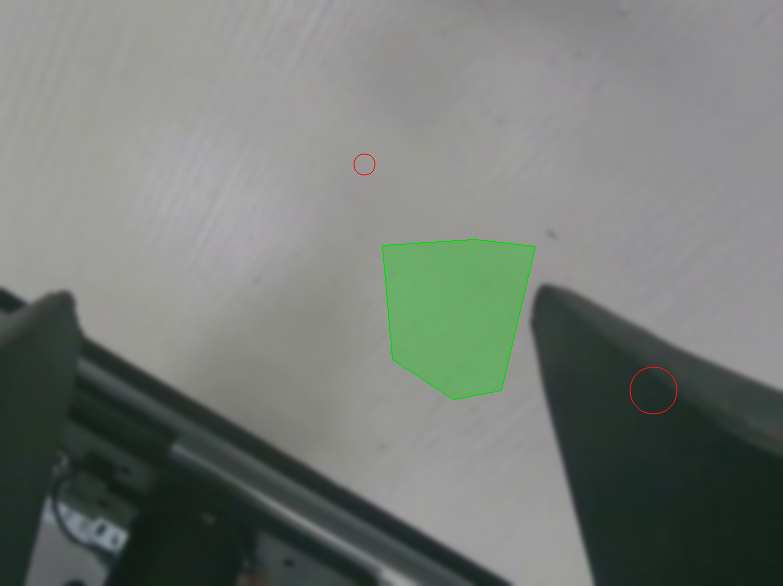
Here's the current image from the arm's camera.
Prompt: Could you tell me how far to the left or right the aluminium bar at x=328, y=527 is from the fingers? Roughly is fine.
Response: Right: 15 mm

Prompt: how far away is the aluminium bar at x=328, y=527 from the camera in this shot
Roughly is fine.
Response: Approx. 410 mm

